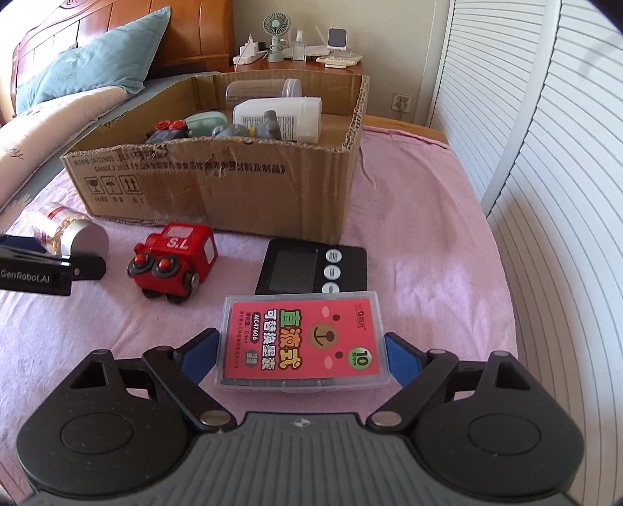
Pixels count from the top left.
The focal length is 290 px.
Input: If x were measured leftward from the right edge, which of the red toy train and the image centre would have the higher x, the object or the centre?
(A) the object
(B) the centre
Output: A
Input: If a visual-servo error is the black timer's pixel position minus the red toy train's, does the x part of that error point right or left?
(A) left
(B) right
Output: B
